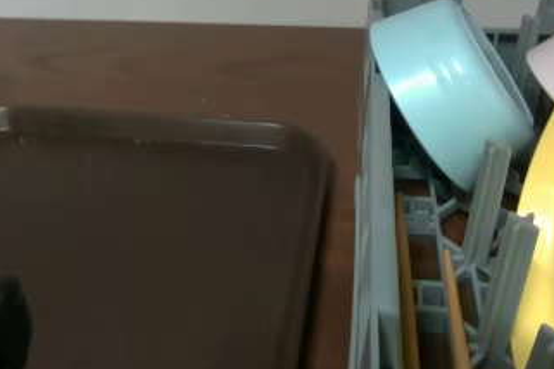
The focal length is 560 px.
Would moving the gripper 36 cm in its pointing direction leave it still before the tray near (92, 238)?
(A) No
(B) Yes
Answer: A
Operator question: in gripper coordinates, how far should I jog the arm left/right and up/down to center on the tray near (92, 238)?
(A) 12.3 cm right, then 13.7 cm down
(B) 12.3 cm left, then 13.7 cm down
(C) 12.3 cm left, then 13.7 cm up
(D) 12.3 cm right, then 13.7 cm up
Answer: B
